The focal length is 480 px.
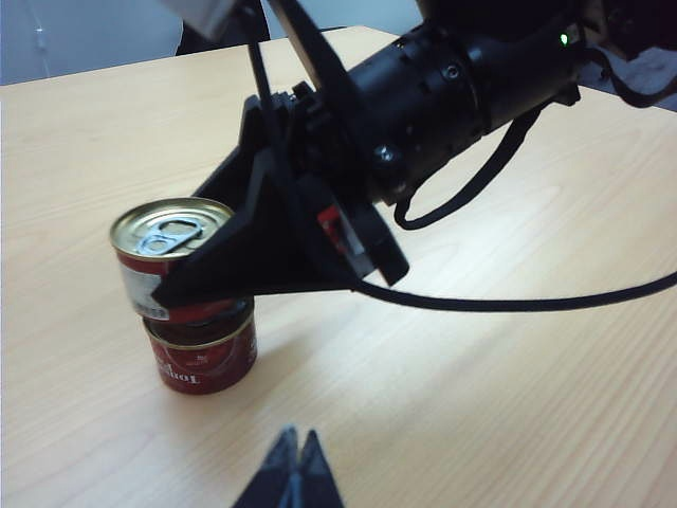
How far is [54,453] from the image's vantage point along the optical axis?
0.222 meters

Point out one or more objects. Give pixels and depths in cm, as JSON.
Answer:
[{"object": "held can", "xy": [169, 255], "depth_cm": 20.0}]

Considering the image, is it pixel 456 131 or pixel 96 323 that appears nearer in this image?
pixel 456 131

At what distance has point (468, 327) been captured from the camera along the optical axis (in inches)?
11.70

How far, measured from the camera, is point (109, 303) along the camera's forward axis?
0.303m

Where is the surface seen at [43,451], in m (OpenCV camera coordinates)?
(-0.141, 0.091, 0.223)

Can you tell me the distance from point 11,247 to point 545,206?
421 mm

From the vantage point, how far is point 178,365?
23.5 cm

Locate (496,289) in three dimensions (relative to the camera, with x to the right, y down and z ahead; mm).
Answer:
(102, 23, 327)

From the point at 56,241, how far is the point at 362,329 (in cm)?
23.5

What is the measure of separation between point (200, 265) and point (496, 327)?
0.619 feet

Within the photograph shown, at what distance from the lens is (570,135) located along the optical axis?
21.57 inches

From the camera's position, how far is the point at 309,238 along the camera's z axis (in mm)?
175

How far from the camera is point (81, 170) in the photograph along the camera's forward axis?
438mm

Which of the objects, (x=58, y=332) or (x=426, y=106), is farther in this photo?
(x=58, y=332)

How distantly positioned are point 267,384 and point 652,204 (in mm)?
374

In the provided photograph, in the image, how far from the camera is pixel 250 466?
0.726 ft

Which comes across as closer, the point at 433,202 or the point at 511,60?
the point at 511,60
